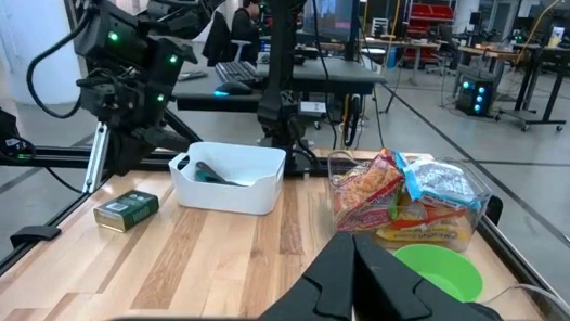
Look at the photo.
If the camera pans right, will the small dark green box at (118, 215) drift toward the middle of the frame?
No
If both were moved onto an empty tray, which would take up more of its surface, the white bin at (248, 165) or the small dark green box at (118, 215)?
The white bin
